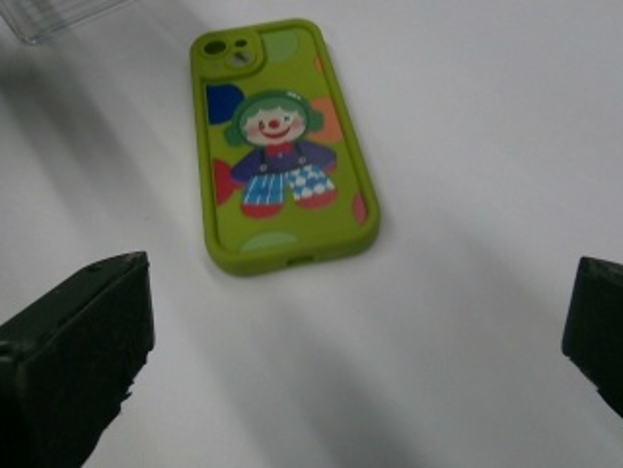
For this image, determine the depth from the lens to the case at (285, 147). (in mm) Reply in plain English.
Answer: The z-distance from the camera to the case at (285, 147) is 201 millimetres.
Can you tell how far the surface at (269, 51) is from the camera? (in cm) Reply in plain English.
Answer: The surface at (269, 51) is at a depth of 23.7 centimetres.
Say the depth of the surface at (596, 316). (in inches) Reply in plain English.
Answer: Along the camera's viewing axis, the surface at (596, 316) is 3.1 inches out.
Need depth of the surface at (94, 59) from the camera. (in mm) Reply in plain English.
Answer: The surface at (94, 59) sits 260 millimetres from the camera.
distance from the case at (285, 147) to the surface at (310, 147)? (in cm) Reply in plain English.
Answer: The segment joining the case at (285, 147) and the surface at (310, 147) has a length of 1.2 centimetres.
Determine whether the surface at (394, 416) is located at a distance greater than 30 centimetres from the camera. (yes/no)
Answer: no
